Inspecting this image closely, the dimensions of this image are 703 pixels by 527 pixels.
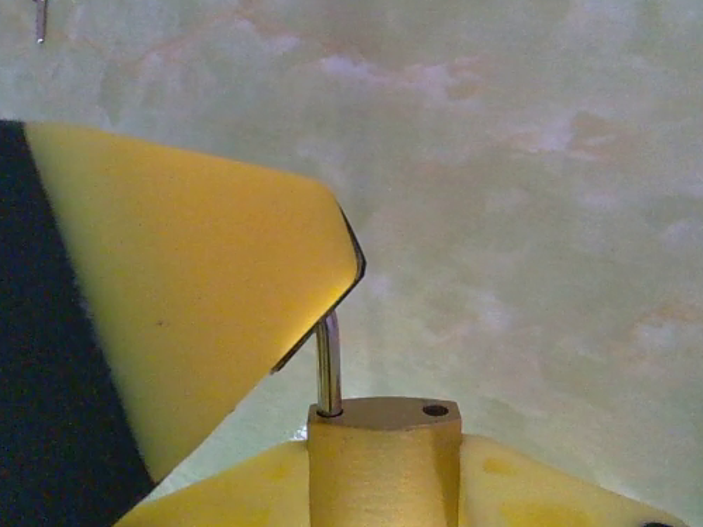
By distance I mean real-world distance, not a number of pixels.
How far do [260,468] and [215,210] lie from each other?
0.041 m

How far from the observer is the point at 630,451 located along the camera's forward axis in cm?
10.6

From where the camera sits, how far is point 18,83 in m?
0.198

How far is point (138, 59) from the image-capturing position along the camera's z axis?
0.169 meters

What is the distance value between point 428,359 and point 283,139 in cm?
6.7

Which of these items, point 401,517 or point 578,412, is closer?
point 401,517

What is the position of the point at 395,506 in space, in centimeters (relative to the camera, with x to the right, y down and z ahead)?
(0.7, 3.6, 8.0)

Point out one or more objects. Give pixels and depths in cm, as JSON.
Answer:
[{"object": "brass padlock", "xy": [381, 458], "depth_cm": 8.0}]

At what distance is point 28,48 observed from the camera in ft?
0.639

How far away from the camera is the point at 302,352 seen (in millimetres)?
144

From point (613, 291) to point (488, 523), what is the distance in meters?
0.061

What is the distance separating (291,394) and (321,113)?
0.241 feet

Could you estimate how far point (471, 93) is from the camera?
0.119m

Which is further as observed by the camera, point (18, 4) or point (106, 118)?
point (18, 4)

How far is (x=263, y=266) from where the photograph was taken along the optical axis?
6.2 centimetres

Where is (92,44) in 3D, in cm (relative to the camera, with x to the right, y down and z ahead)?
(-8.4, -7.1, 17.9)

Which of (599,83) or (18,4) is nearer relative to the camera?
(599,83)

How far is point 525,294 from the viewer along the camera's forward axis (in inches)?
4.54
